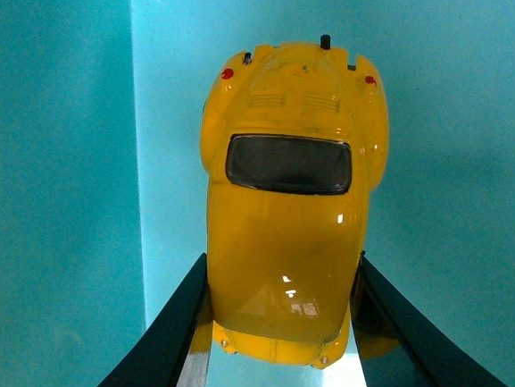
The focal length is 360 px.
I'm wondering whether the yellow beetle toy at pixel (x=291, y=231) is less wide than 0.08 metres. Yes.
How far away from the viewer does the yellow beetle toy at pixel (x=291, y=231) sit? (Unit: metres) 0.073 metres.
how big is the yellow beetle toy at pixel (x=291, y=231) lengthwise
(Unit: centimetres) 8.3 centimetres.
